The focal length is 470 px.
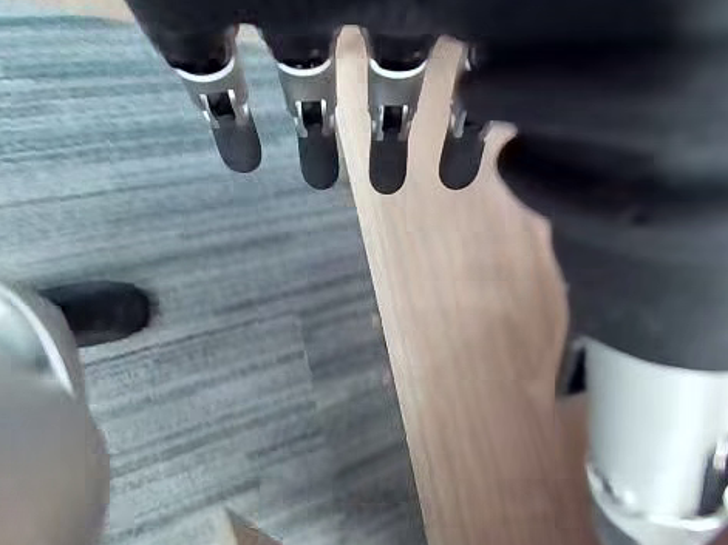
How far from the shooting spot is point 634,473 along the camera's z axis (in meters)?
0.06

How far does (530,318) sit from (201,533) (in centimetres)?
50.2

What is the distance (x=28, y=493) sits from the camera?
0.529ft

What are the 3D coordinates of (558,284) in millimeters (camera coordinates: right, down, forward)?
(291, 18, 696)

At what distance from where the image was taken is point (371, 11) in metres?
0.06

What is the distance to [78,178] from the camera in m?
0.51

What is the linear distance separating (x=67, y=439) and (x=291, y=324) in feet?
1.32

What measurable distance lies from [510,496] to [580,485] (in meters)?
0.13

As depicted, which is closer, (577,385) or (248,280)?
(577,385)

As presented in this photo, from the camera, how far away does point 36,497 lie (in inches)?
6.42

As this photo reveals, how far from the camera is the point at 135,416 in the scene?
1.690 feet

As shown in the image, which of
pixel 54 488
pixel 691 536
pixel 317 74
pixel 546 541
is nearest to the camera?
pixel 691 536

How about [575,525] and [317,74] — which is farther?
[575,525]

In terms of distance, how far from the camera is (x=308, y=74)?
0.13 metres

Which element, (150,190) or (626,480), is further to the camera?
(150,190)

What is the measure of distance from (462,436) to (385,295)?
0.21 m

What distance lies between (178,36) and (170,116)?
517 mm

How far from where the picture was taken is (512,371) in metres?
0.66

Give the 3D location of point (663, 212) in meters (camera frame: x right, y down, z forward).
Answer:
(0.026, -0.005, 0.040)

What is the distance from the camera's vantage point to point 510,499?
64.3 cm

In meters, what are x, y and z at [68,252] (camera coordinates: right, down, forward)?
(-0.312, -0.022, 0.500)

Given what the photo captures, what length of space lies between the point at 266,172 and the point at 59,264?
24.8 centimetres

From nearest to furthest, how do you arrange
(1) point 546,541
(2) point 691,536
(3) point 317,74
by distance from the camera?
(2) point 691,536 → (3) point 317,74 → (1) point 546,541
